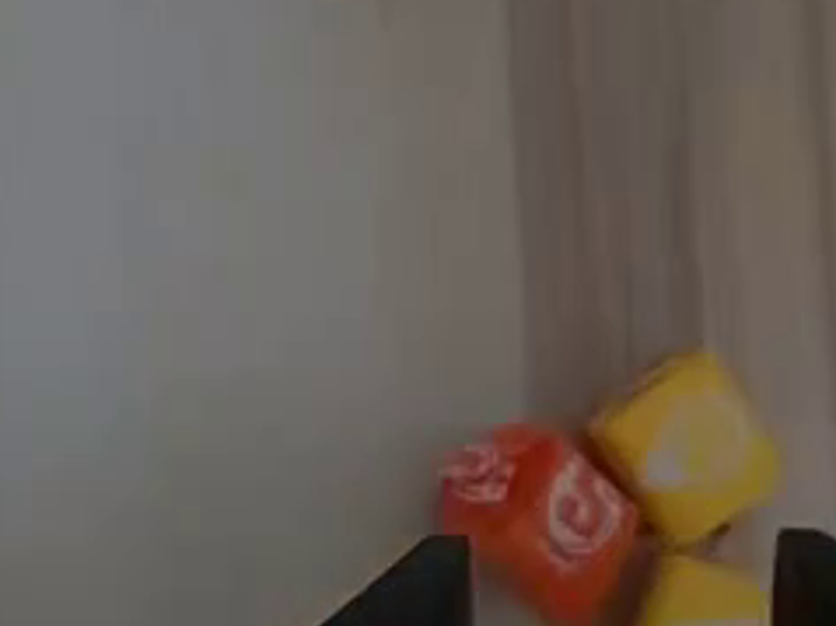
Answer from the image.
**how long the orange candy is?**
2.6 cm

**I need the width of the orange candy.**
1.8 cm

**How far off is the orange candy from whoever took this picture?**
14.4 cm

